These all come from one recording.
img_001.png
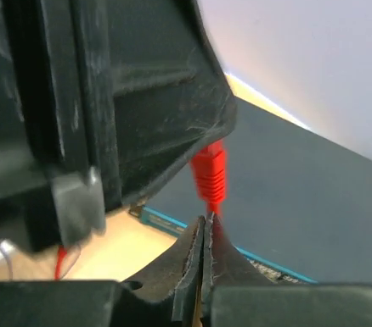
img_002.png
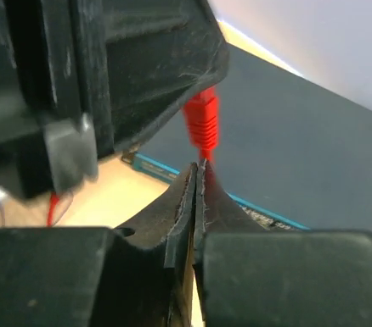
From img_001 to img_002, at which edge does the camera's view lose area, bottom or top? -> top
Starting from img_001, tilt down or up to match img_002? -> down
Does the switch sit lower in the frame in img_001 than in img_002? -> yes
